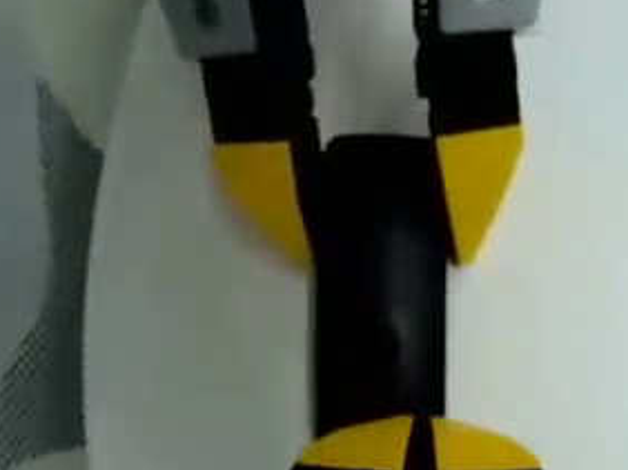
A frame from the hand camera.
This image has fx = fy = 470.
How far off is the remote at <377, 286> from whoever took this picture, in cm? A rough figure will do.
14 cm.
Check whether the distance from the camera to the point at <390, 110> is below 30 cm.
Yes.
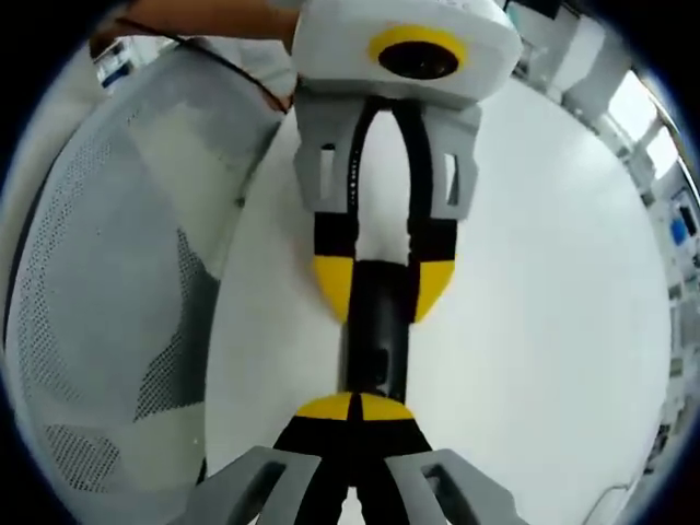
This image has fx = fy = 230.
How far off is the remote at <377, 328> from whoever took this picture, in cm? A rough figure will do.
14 cm.
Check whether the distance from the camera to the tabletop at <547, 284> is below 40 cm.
Yes.
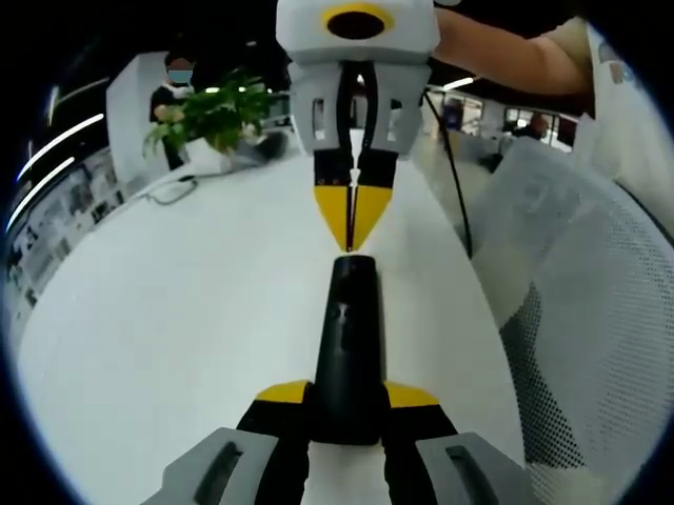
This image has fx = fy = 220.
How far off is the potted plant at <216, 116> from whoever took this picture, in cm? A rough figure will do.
39 cm.
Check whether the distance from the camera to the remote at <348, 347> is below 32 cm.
Yes.
